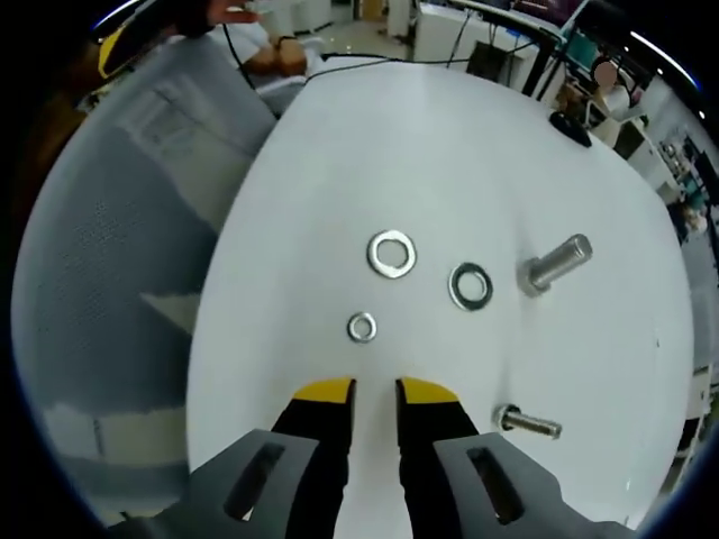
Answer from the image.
What's the camera-distance offset of point 347,336 beyond point 402,405, in centimeters? Format: JSON
Answer:
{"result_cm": 6.5}
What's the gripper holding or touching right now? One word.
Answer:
Nothing
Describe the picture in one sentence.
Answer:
A two-jawed gripper with yellow tips is over a white surface with three metal washers and two bolts on it, and a cluttered room in the background.
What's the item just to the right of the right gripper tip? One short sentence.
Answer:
It's a small metal bolt lying on its side.
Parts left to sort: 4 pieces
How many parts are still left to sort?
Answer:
4 pieces
